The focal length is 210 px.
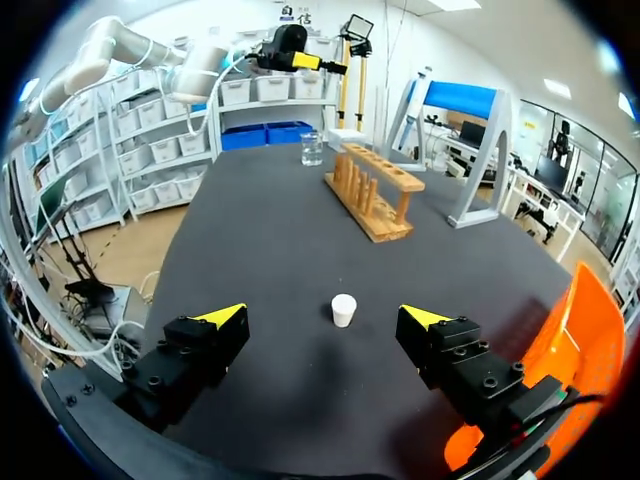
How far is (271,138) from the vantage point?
68.06 inches

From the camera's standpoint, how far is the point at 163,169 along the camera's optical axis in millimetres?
1809

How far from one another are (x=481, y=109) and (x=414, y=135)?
9.171 ft

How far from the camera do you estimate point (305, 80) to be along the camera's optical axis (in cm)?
151.5

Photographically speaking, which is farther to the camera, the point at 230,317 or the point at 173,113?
the point at 173,113

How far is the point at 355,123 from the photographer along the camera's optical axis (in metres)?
2.381

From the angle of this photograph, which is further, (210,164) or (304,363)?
(210,164)

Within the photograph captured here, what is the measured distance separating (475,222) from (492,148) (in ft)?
0.487

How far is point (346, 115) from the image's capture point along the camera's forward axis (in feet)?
7.502

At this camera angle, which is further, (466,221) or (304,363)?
(466,221)

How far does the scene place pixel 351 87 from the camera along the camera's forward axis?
2.083 metres

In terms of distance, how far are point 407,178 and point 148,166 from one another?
7.740ft

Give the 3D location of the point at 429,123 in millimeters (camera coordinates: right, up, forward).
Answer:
(1242, 1305, 2026)

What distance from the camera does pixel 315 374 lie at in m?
0.142

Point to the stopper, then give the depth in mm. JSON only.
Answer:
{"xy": [344, 309], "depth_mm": 168}

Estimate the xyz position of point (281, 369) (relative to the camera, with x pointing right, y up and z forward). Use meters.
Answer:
(-0.035, -0.111, 0.144)

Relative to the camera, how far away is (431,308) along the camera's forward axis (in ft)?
0.631

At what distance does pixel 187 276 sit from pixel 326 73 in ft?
8.104
